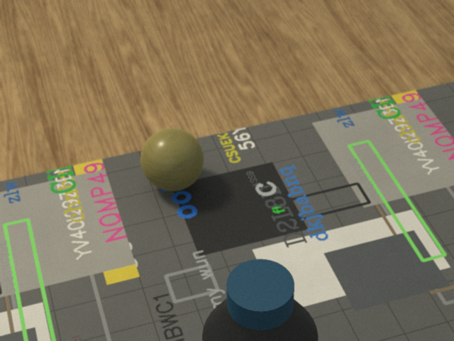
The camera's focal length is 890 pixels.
- point (x=316, y=6) depth value: 84.4 inches.
- the ball @ (x=172, y=159) depth estimate: 22.9 inches.
- point (x=145, y=131) depth value: 71.3 inches.
- sensor-to-point (x=297, y=237) distance: 22.7 inches.
- camera depth of point (x=250, y=72): 76.9 inches.
- point (x=240, y=340) depth value: 15.6 inches.
- estimated depth of point (x=211, y=327): 16.2 inches.
- distance from point (x=240, y=340) to the ball @ (x=172, y=159): 8.2 inches.
